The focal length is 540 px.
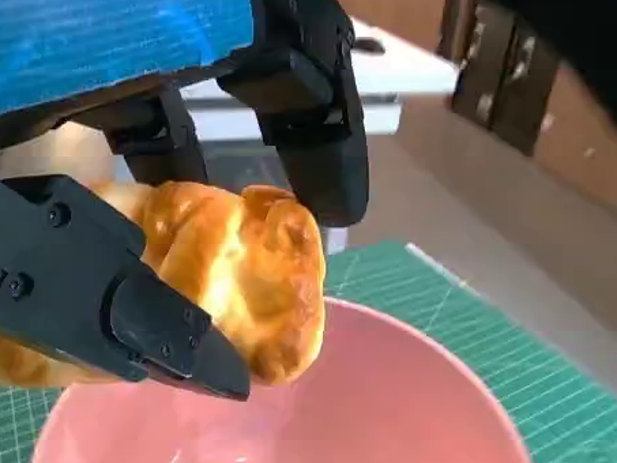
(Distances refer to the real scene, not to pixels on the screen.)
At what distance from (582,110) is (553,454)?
2538 mm

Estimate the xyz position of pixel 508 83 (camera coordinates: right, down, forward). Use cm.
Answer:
(109.2, -81.1, 296.5)

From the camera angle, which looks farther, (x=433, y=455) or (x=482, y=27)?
(x=482, y=27)

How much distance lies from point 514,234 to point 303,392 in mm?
2041

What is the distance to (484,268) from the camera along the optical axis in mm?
1955

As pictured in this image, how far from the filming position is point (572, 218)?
7.734 ft

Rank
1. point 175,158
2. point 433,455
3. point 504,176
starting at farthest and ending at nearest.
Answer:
point 504,176 > point 433,455 > point 175,158

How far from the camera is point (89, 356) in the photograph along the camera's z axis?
0.286ft

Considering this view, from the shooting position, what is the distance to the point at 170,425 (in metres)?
0.284

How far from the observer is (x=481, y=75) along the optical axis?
316.2 cm

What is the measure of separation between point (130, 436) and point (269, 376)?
163 millimetres

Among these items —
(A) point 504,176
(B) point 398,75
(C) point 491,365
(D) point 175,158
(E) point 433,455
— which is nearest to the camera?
(D) point 175,158

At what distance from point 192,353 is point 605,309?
1.977m

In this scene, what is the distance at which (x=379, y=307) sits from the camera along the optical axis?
0.481 metres

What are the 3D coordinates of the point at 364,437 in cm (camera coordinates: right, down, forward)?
(3.1, 11.6, 31.0)

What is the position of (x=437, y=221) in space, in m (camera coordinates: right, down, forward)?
(0.524, -0.044, 2.229)

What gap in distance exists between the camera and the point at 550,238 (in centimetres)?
218.4

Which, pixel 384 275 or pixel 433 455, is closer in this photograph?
pixel 433 455

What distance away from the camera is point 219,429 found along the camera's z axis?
1.014 ft

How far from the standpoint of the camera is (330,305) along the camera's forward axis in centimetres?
31.7

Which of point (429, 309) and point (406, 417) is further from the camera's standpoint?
point (429, 309)

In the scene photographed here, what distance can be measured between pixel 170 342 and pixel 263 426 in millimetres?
238

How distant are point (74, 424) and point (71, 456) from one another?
0.50 inches
